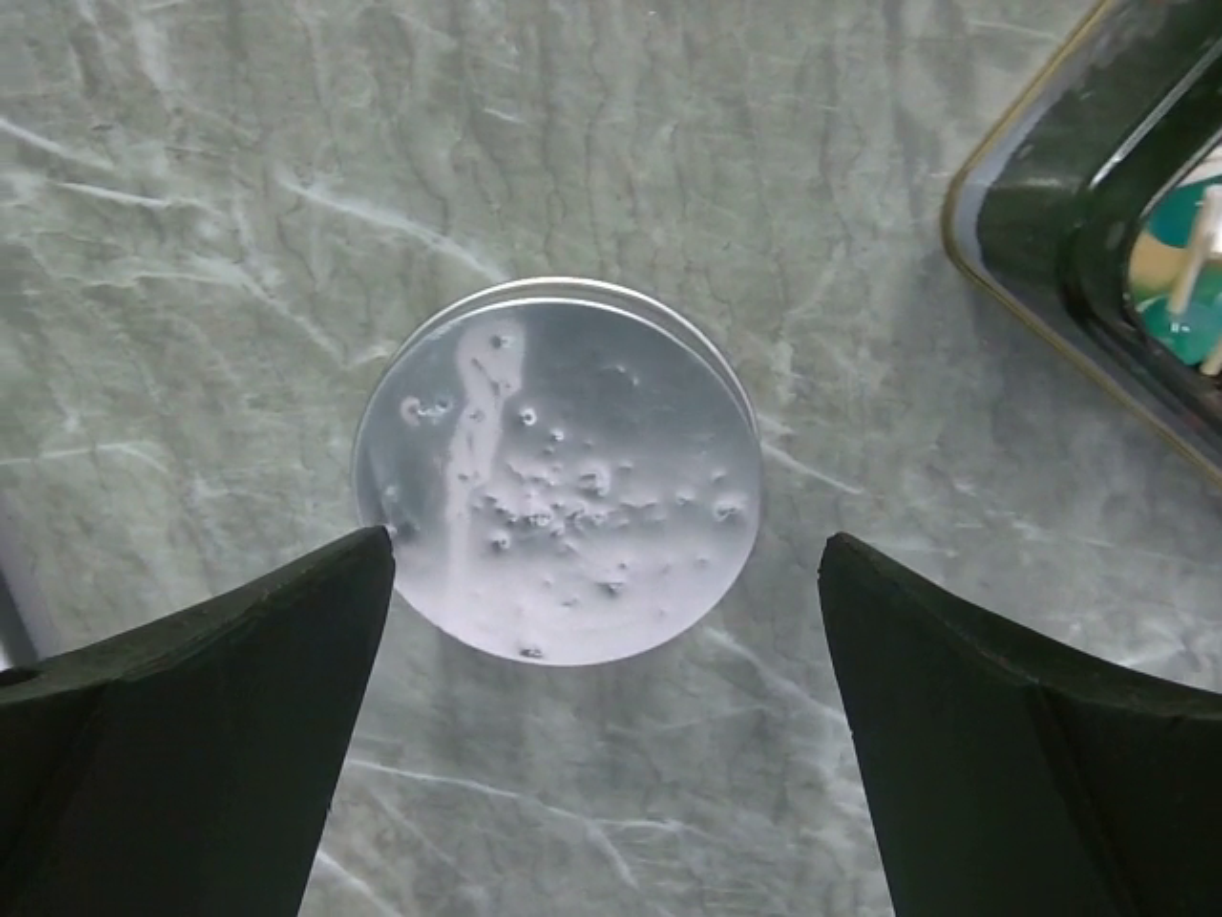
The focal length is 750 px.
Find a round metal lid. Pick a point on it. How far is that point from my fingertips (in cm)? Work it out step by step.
Where the fingertips would meet: at (599, 548), depth ≈ 14.9 cm
Round metal lid: at (558, 457), depth ≈ 13.2 cm
Ahead = object depth - fingertip depth = 13.2 - 14.9 = -1.7 cm
Right of the fingertips ≈ -0.7 cm
Down from the fingertips ≈ -1.8 cm
Straight-line distance = √(ahead² + right² + down²) = √((-1.7)² + (-0.7)² + (-1.8)²) = 2.6 cm
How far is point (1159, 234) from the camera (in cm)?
11.8
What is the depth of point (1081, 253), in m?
0.100
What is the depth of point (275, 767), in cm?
10.3
